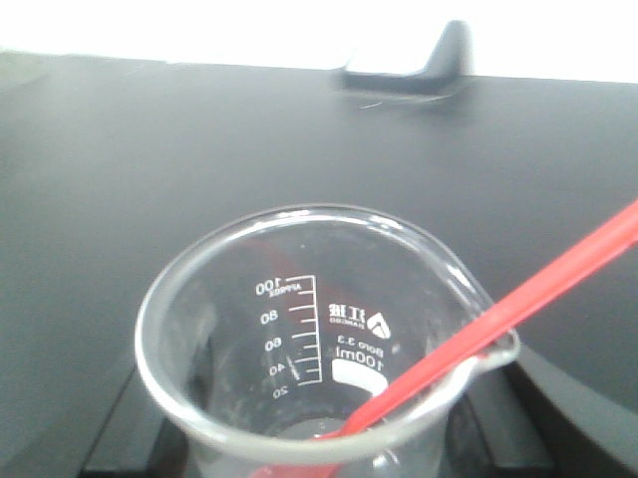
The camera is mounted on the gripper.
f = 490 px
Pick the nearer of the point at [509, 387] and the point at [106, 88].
I'd say the point at [509, 387].
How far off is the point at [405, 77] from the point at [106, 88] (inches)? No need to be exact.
About 21 inches apart.
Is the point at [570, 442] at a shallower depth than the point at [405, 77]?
Yes.
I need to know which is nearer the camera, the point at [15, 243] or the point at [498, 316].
The point at [498, 316] is closest.
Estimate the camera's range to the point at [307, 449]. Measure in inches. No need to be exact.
3 inches.
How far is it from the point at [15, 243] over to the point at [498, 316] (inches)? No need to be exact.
That's roughly 19 inches.
